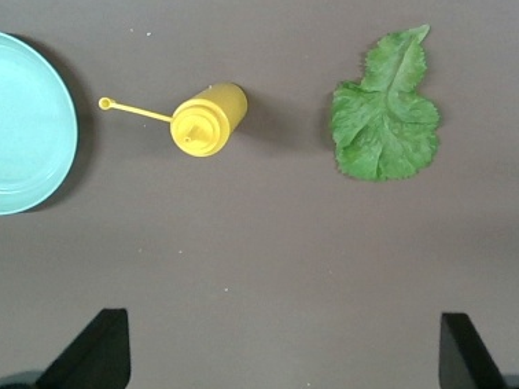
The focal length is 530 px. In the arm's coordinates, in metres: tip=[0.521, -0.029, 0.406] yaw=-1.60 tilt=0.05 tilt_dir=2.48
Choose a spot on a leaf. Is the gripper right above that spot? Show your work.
Leaf: at (383, 123)
Going straight down, the gripper lands at: (323, 126)
Error right in the image ≈ 0.064 m
Error up in the image ≈ 0.006 m
Image right, in the arm's axes = (cos(yaw), sin(yaw)) = (cos(-1.60), sin(-1.60)) = (-0.029, -1.000)
Image up, in the arm's axes = (-sin(yaw), cos(yaw)) = (1.000, -0.029)
Move = error right × image right + error up × image up = 0.064 × (-0.029, -1.000) + 0.006 × (1.000, -0.029) = (0.004, -0.064) m
Goal = tip + move = (0.521, -0.029) + (0.004, -0.064) = (0.525, -0.093) m
Distance to move = √(0.004² + (-0.064)²) = 0.064 m
Lined up (within 0.02 m)? 0.064 ≥ 0.02, so no
